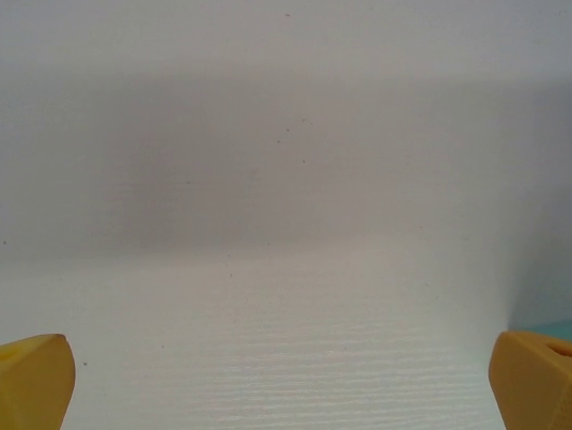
Query: Give the depth of the point at (176, 400) relative to the camera.
Result: 190 mm
Query: Give me the direct distance from the point at (91, 15) to the point at (196, 283).
Result: 156 mm
Query: Which sits in front relative to the camera, the point at (562, 142) or the point at (200, 280)?
Result: the point at (200, 280)
